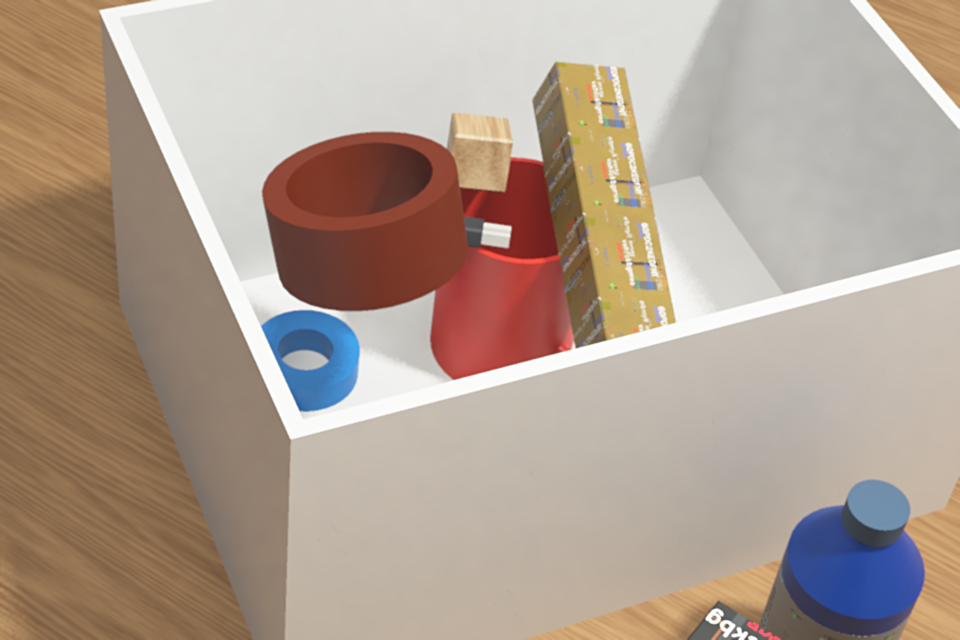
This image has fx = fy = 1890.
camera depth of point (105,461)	105.1cm.
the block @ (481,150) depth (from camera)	103.4cm.
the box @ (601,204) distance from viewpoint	100.5cm.
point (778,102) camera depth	113.7cm.
